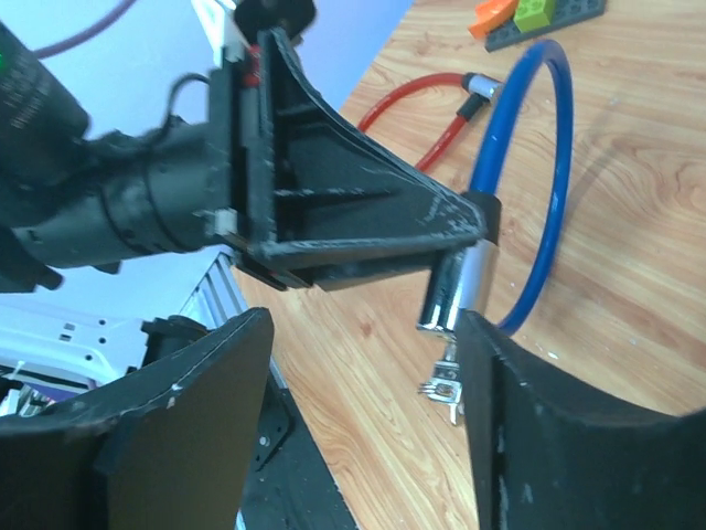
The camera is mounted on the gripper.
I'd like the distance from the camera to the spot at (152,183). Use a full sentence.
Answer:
The spot at (152,183) has a depth from the camera of 20.2 centimetres.
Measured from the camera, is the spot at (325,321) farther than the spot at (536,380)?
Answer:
yes
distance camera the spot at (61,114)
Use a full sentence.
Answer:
Along the camera's viewing axis, the spot at (61,114) is 18.8 centimetres out.
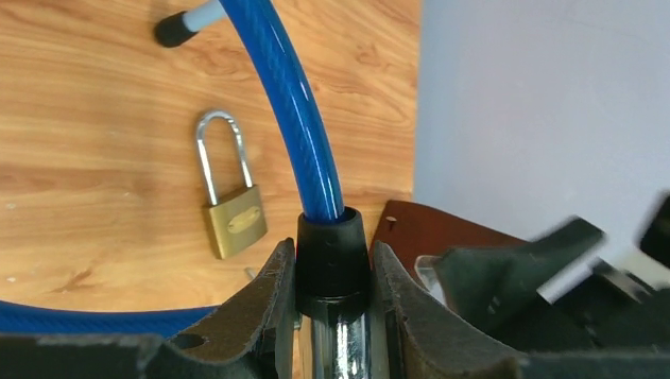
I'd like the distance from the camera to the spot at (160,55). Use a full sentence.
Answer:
The spot at (160,55) has a depth from the camera of 32.4 centimetres.
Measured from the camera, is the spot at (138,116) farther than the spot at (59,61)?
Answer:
yes
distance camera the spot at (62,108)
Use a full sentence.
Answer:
Along the camera's viewing axis, the spot at (62,108) is 27.0 centimetres out.
